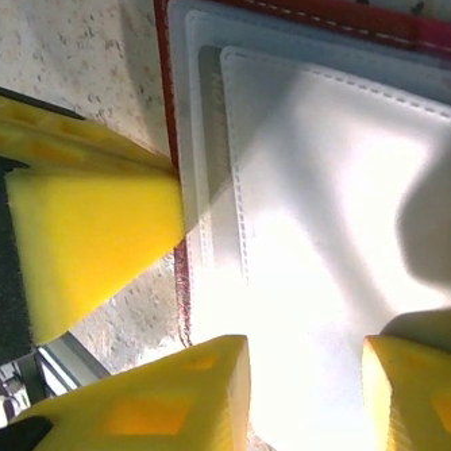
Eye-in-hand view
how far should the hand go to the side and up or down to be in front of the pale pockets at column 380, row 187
11 mm to the right, 32 mm up
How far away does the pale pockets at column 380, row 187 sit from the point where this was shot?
around 83 mm
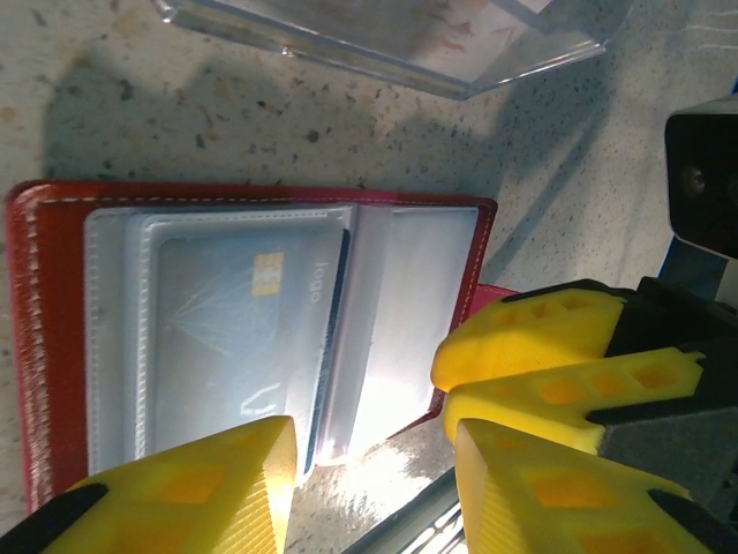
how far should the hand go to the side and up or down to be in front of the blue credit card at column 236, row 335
33 mm to the left, 12 mm up
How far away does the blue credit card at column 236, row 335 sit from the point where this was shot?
around 107 mm
